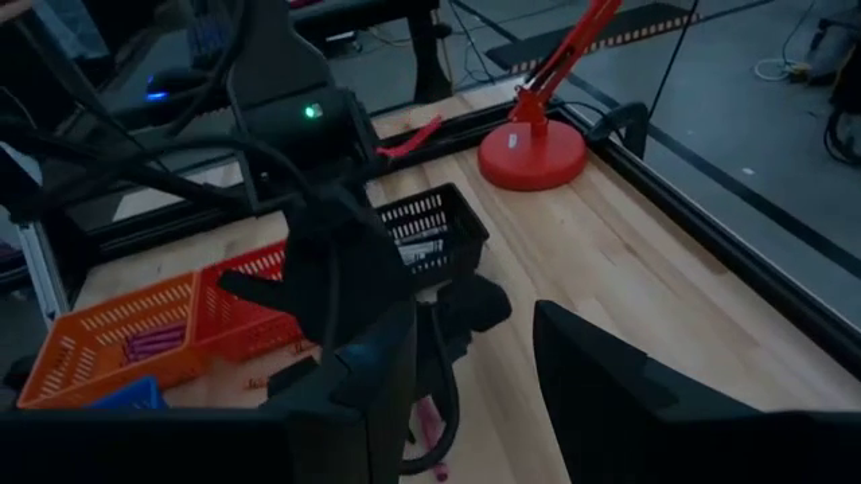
sideways + vertical offset from gripper axis to the blue basket at (x=139, y=395)
No need to be exact.
=> left: 0.27 m / down: 0.20 m
tool tip to the black basket at (x=435, y=226), distance please
No need to be exact.
=> 0.43 m
Quick check: fingertips to the blue basket at (x=139, y=395), along the approach axis, how far? No need to be exact.
=> 0.21 m
